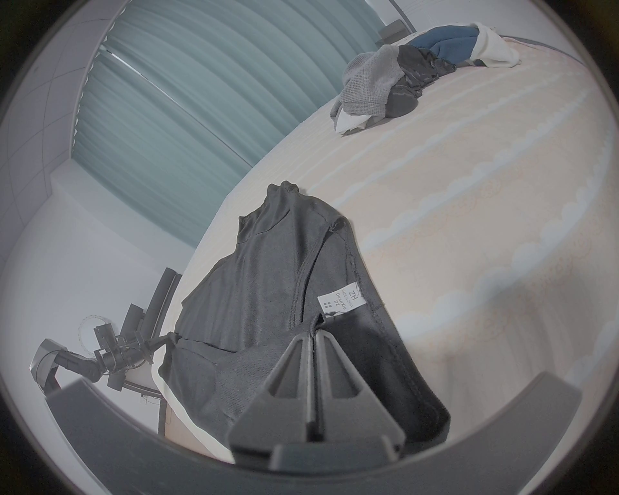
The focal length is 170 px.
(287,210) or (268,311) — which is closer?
(268,311)

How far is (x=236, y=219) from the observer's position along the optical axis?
52.7 cm

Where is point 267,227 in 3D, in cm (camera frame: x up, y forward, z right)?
(3.5, 28.6, -7.4)

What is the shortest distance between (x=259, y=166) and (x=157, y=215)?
1.842 meters

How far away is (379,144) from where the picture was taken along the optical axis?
20.6 centimetres

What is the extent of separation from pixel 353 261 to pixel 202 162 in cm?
182.6

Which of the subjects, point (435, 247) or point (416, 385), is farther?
point (435, 247)

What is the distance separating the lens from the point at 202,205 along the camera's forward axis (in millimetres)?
1719

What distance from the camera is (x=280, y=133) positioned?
124.1cm

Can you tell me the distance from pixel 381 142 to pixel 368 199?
0.117 m

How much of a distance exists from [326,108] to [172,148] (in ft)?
4.891

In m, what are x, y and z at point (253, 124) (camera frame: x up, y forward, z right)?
(1.027, 1.167, -0.472)

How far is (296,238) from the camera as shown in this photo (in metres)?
0.193

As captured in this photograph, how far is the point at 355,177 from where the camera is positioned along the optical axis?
20.3cm

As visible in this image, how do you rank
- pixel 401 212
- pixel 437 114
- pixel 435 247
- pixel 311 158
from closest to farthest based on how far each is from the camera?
1. pixel 435 247
2. pixel 401 212
3. pixel 437 114
4. pixel 311 158

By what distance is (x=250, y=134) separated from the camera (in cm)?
122.4

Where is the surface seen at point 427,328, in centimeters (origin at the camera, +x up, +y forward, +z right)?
(-4.7, 7.8, 6.8)

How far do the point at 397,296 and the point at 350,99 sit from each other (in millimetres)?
309

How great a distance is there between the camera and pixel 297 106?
1086 millimetres

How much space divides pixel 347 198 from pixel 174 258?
2.597 meters

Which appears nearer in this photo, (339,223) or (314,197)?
(339,223)

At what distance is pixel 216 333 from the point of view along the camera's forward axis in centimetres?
22.1

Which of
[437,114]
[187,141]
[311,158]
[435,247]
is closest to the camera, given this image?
[435,247]
